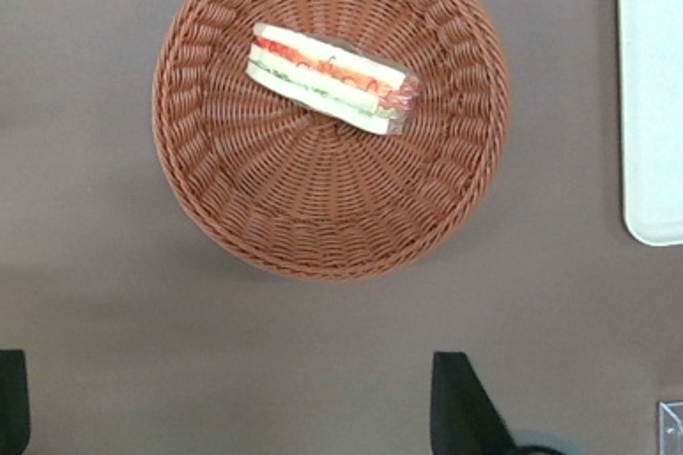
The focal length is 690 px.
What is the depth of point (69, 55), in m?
0.609
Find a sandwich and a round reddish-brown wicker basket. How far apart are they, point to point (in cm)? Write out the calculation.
Sandwich: at (331, 80), depth ≈ 51.5 cm
Round reddish-brown wicker basket: at (211, 169), depth ≈ 60.4 cm
Offset in the image plane ≈ 12.2 cm
Depth offset = 60.4 − 51.5 = 8.9 cm
Straight-line distance = √(offset in the image plane² + depth offset²) = √(12.2² + 8.9²) = 15.1 cm
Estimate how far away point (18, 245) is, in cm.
64.3
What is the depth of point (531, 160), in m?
0.625
